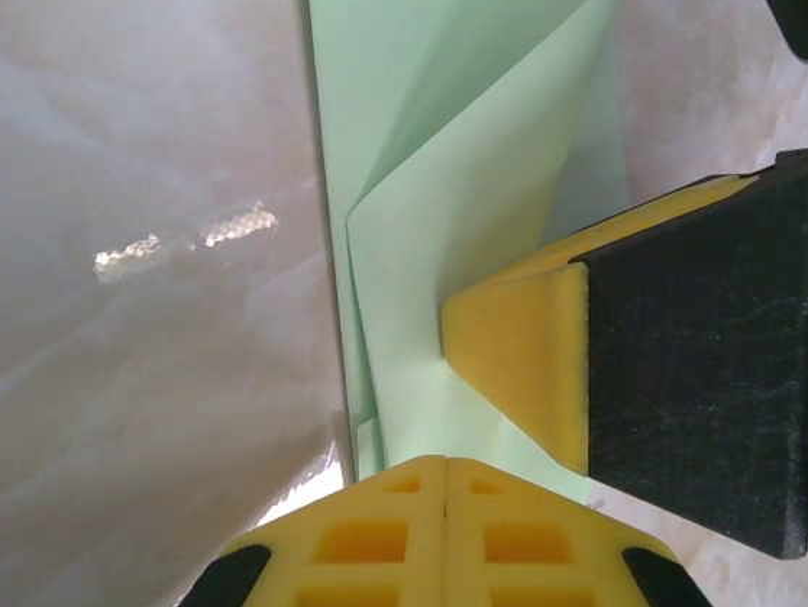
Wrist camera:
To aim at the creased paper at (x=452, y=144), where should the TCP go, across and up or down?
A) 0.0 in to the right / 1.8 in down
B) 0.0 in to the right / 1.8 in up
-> B) 0.0 in to the right / 1.8 in up
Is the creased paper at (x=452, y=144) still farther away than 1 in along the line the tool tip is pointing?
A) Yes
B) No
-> A) Yes
